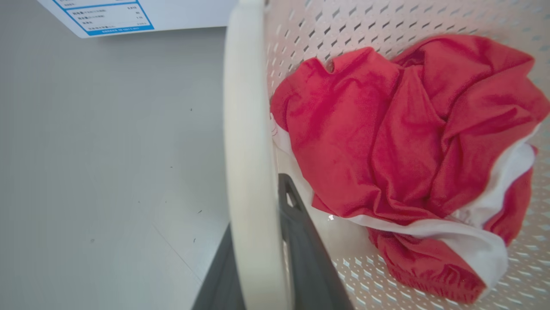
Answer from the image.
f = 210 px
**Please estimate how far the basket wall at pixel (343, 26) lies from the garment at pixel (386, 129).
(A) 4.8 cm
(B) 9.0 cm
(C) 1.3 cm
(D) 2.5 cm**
(B)

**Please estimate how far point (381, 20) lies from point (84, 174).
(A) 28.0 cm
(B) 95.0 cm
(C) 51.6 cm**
(A)

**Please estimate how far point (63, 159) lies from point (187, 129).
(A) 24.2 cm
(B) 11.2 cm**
(B)

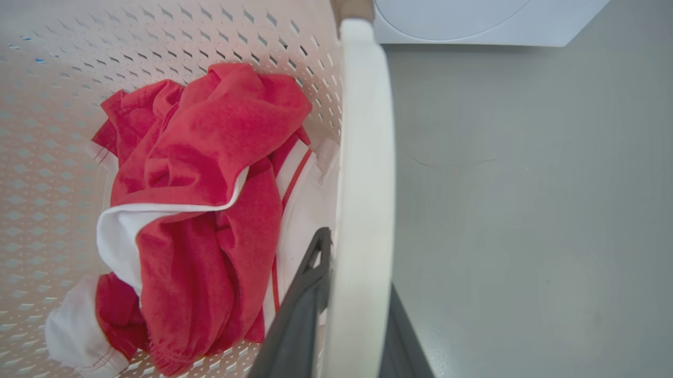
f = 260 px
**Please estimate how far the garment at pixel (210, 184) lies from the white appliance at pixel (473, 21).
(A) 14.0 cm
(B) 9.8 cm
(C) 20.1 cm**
(C)

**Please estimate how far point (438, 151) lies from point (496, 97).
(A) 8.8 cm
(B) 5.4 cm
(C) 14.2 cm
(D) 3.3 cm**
(B)

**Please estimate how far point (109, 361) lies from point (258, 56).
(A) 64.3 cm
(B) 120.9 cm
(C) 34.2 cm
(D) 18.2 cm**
(D)

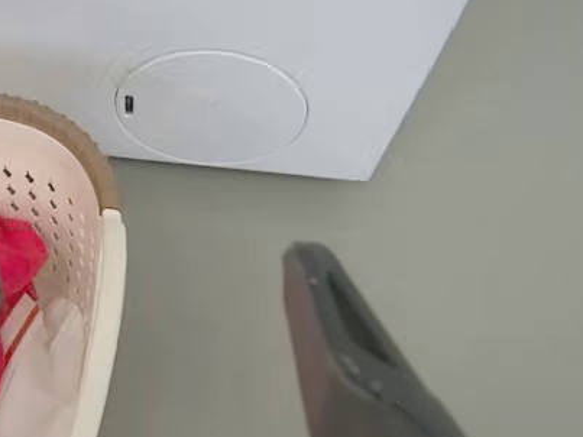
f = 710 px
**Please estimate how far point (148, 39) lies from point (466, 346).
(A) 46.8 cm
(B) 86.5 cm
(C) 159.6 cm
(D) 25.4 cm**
(D)

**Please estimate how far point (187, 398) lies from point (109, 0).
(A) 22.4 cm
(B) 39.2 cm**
(A)

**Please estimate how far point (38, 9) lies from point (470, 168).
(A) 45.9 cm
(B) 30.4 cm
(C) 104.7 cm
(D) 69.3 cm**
(B)

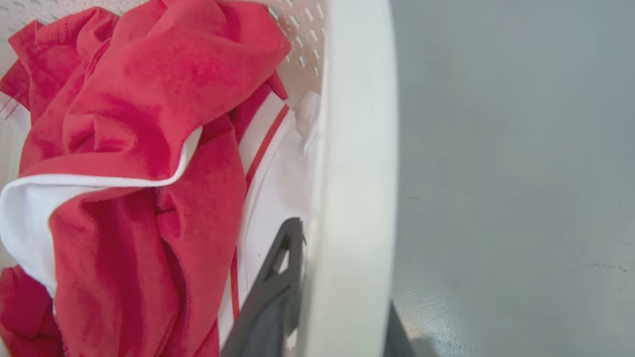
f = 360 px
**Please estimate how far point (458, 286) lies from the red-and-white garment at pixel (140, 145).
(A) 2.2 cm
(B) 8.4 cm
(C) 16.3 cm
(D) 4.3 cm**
(C)

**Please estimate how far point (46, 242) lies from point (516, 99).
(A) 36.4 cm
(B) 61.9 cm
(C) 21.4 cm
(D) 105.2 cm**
(C)

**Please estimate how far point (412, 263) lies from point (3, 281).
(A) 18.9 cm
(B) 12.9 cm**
(A)

